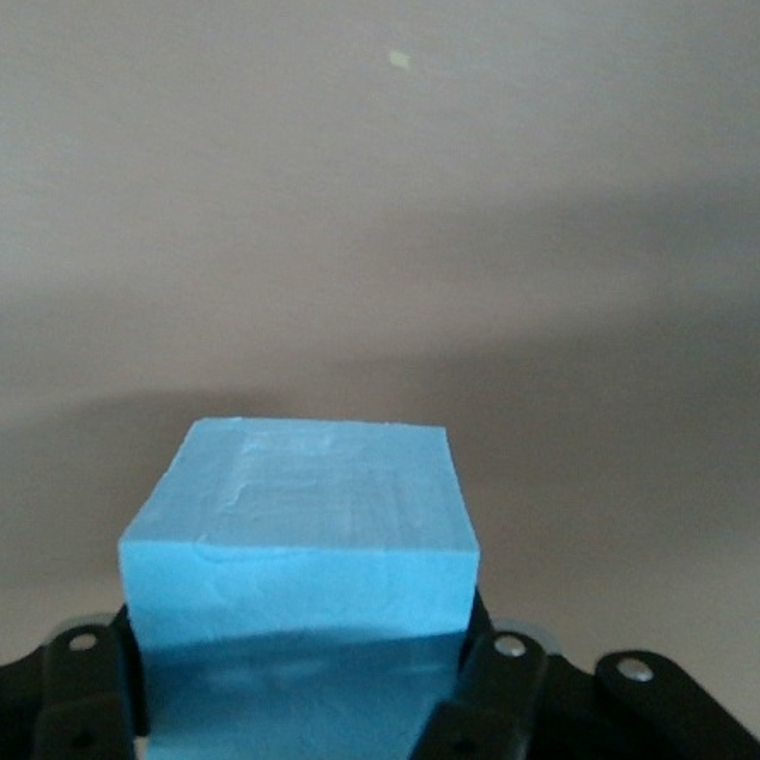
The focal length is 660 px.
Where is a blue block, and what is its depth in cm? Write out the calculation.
Pixel: (299, 555)
Edge pixels: (125, 587), (473, 590)
Size in the image = sqrt((473 - 125)**2 + (590 - 587)**2) = 348 px
Physical size ~ 5.9 cm
Distance from the camera = focal length * physical size / size in the image = 660 * 5.9 / 348 = 11.2 cm
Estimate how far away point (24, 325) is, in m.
0.243
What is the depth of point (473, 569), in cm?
11.4
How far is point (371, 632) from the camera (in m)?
0.115
